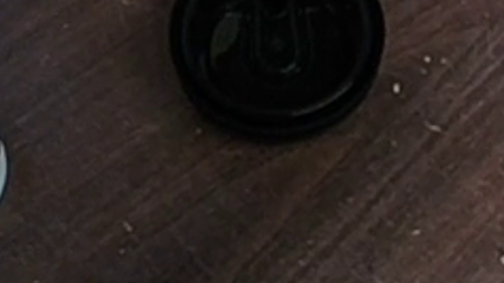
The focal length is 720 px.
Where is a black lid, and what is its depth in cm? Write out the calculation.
Position in the image: (277, 26)
Endpoints: (171, 39), (383, 39)
Apparent size = 383 - 171 = 212 px
Real size ≈ 8.8 cm
Depth = focal length × real size / apparent size = 720 × 8.8 / 212 = 29.9 cm
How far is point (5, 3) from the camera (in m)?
0.332
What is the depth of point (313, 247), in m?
0.290
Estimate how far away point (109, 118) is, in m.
0.309
